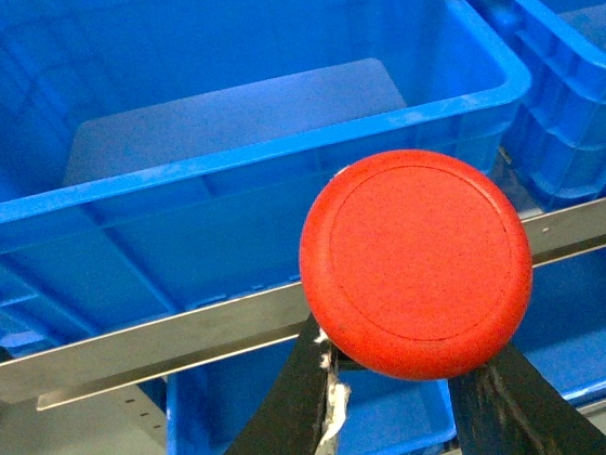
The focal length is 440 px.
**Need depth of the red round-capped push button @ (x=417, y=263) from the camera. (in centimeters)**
Around 6 cm.

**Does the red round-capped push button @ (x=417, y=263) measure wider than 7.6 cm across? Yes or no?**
No.

